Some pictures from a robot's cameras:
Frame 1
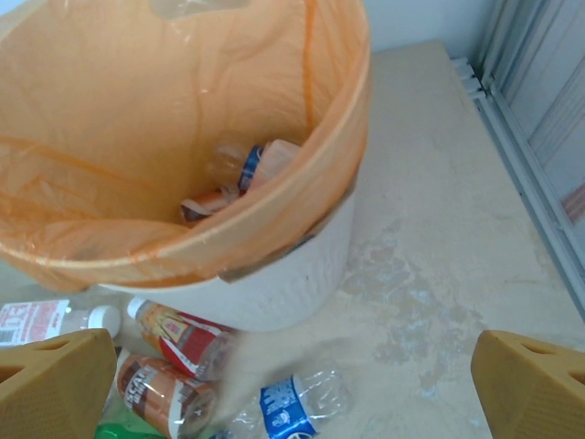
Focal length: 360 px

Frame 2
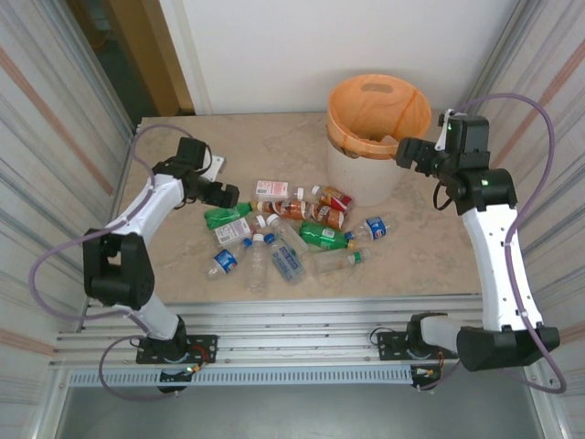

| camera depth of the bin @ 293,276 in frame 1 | 258 millimetres |
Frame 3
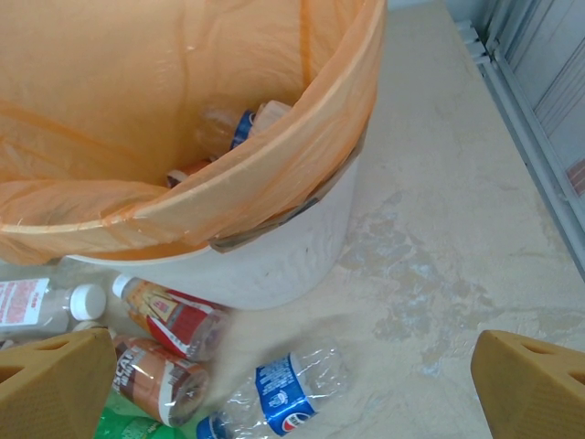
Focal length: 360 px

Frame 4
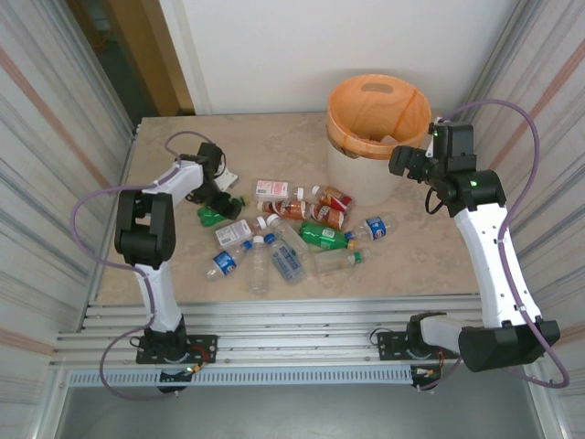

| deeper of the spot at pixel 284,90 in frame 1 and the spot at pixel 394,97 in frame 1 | the spot at pixel 394,97 in frame 1 |
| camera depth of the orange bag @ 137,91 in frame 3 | 351 millimetres |
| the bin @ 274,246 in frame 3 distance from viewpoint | 215 millimetres |
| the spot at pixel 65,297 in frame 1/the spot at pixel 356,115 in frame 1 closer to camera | the spot at pixel 356,115 in frame 1 |
